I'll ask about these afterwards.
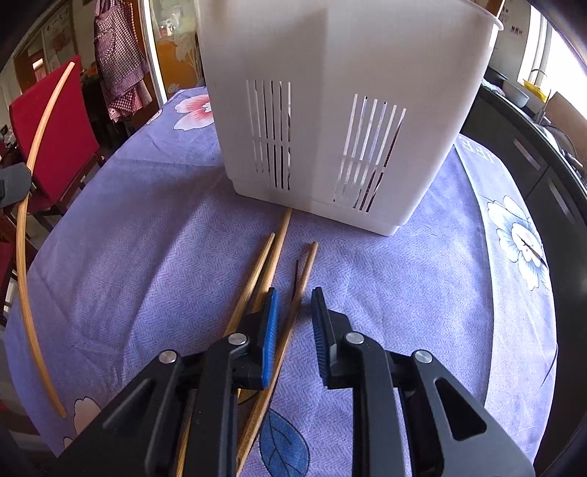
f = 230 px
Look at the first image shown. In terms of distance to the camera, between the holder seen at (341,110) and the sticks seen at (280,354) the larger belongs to the sticks.
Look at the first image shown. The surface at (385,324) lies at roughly 12 centimeters from the camera.
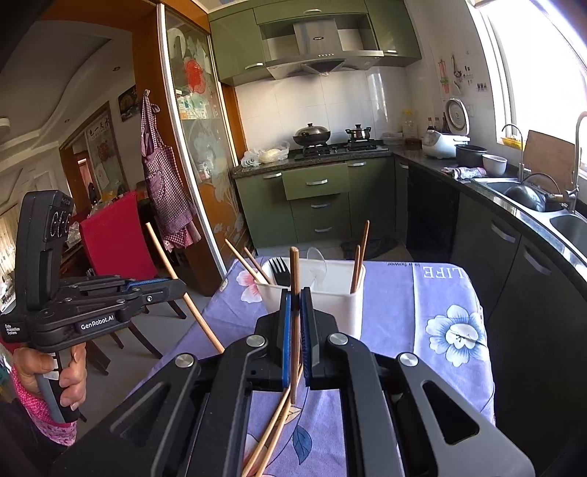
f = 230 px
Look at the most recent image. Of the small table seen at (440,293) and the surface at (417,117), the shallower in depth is the small table seen at (440,293).
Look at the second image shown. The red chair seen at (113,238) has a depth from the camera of 90 centimeters.
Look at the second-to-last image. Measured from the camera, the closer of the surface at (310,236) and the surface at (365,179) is the surface at (365,179).
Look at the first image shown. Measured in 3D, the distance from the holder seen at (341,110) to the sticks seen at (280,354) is 12 centimeters.
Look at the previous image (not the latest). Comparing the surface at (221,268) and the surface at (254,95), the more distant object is the surface at (221,268).
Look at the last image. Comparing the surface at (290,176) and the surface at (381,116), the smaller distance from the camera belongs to the surface at (290,176).
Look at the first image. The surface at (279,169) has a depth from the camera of 13 centimeters.
